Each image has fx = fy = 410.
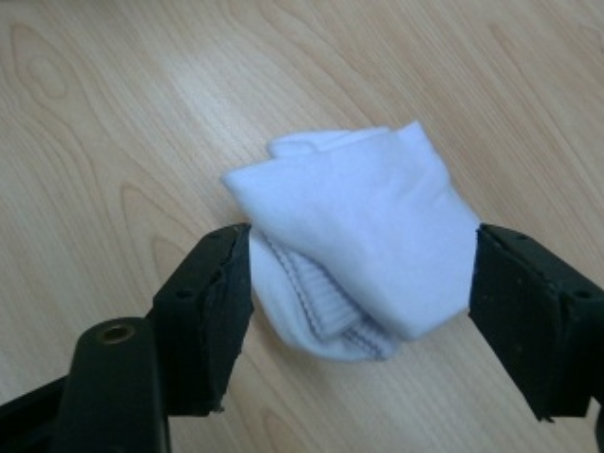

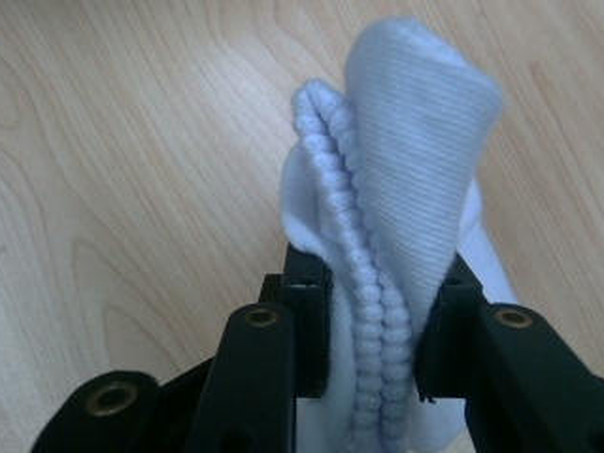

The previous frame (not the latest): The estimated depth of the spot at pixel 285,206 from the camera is 15.4 cm.
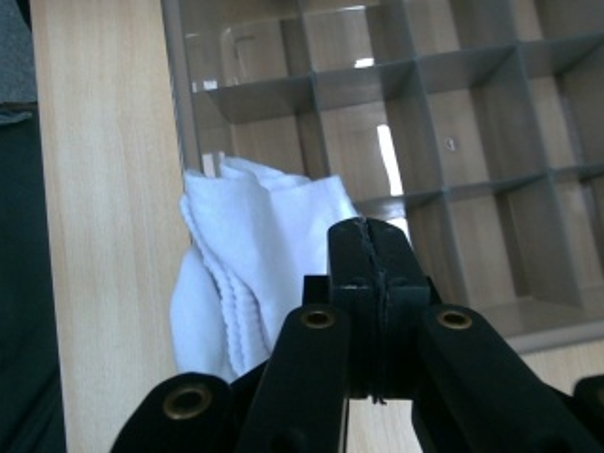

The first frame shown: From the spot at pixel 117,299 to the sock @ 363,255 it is 10.5 cm.
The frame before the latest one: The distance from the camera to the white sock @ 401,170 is 7.7 cm.
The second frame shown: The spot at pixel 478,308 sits 7.7 cm from the camera.
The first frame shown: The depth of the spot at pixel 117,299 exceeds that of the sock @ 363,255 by 2.6 cm.
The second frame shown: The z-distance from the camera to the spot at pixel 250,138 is 17.7 cm.
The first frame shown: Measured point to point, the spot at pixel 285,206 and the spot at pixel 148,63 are 11.3 cm apart.
